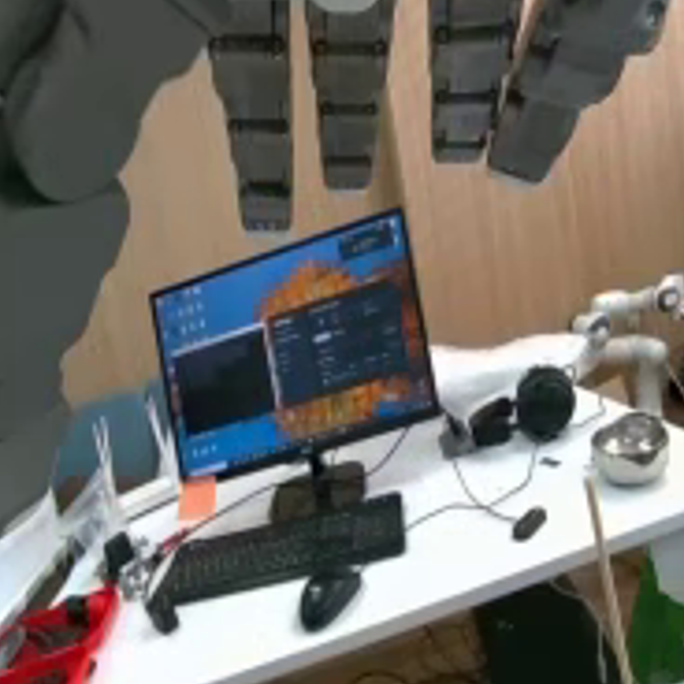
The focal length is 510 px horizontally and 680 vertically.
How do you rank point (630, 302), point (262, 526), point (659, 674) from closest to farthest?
point (262, 526) → point (659, 674) → point (630, 302)

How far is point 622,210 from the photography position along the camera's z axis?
269.1cm

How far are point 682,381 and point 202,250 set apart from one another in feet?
8.586

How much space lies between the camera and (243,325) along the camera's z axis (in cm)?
104.2

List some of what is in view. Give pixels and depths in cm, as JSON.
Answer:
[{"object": "stick", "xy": [611, 592], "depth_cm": 31.2}, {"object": "keyboard", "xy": [291, 552], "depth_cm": 85.9}]

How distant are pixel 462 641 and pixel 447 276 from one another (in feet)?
4.214

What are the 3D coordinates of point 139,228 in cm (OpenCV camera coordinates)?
(-104.4, -44.0, 258.0)

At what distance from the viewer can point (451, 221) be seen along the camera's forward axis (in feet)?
8.262

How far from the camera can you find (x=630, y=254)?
2.714 metres

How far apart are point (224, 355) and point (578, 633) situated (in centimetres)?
77.9

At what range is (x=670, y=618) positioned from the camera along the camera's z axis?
3.836 ft

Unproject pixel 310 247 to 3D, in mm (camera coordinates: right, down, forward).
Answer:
(-65, -144, 1034)

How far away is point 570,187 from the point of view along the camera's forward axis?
2616mm

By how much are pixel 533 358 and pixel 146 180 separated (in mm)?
2115

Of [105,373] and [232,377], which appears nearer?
[232,377]

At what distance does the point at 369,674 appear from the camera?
1739 millimetres

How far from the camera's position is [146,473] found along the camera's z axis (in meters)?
2.607

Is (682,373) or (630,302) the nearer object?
(630,302)
